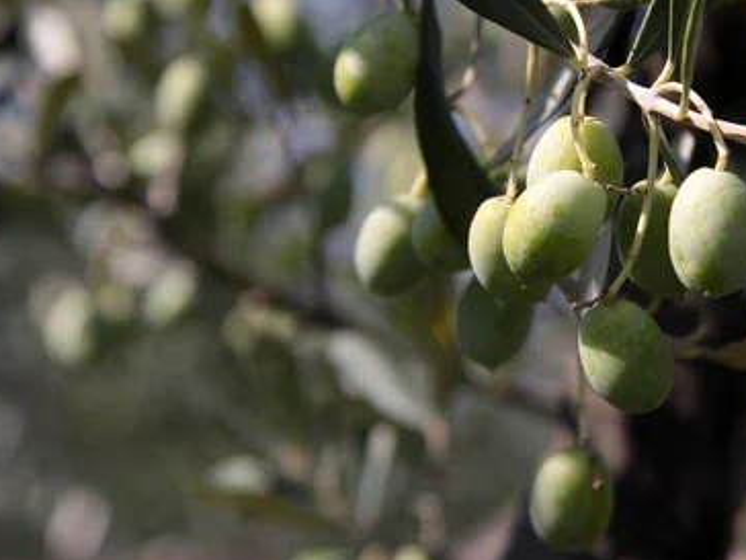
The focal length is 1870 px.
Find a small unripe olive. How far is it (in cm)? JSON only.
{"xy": [716, 232], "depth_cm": 30.8}
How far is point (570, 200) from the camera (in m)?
0.311
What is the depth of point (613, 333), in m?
0.332
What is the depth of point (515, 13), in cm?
33.3
